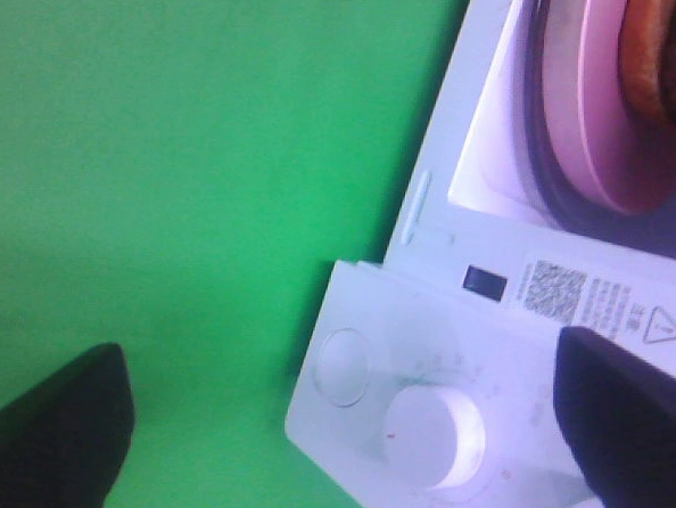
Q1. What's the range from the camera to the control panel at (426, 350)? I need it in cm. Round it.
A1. Approx. 24cm

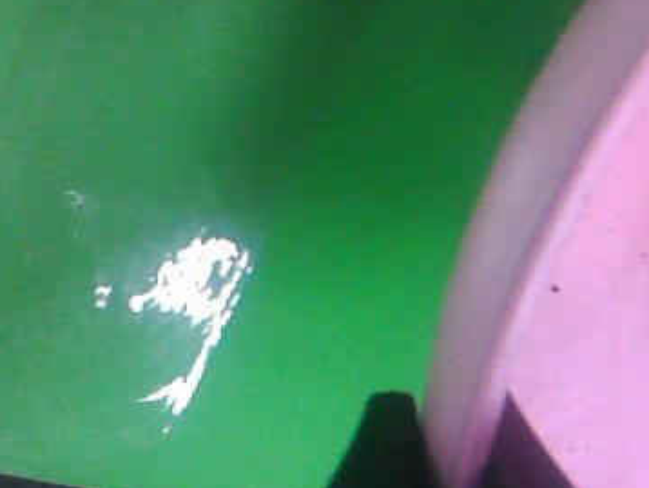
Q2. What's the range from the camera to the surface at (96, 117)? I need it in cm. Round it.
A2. Approx. 17cm

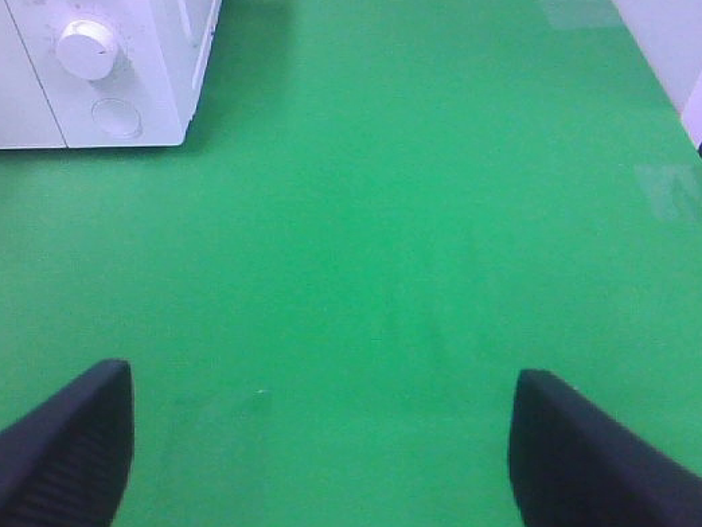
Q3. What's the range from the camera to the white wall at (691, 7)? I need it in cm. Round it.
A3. Approx. 54cm

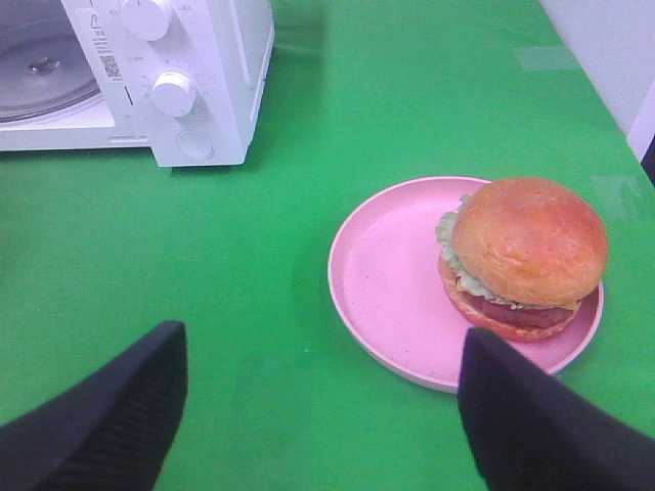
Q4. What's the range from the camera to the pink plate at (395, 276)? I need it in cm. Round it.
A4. Approx. 43cm

